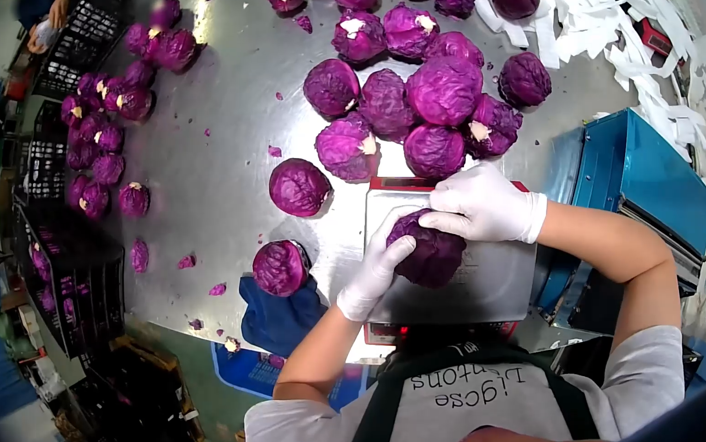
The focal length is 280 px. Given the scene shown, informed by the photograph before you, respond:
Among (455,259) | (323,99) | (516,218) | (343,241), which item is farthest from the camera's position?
(343,241)

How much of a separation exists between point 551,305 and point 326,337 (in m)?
0.472

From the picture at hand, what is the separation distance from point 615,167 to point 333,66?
1.803 ft

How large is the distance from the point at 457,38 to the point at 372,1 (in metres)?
0.208

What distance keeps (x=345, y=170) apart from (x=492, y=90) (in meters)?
0.352

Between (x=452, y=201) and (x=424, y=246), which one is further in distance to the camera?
(x=424, y=246)

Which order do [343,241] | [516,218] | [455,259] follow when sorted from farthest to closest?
[343,241] > [455,259] > [516,218]

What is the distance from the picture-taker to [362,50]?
44.9 centimetres

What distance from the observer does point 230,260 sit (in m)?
0.594

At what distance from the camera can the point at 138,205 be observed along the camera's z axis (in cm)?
58.8

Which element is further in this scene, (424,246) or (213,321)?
(213,321)

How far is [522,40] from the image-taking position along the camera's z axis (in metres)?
0.442

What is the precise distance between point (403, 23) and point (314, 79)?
195mm

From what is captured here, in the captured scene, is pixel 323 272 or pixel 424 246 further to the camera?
pixel 323 272

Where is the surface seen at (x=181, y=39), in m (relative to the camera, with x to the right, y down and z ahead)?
(-0.423, -0.430, 0.480)

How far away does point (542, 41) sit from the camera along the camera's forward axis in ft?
1.418

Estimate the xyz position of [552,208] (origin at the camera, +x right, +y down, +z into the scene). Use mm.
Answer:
(210, -11, 243)

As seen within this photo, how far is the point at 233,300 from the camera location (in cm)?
60.0

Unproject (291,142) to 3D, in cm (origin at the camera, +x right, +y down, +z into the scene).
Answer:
(-12.7, -15.9, 55.1)

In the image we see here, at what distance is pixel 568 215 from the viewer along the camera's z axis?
230 millimetres

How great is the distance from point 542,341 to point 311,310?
0.542m

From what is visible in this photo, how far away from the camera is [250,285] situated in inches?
23.09

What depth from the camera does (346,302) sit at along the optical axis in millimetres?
352
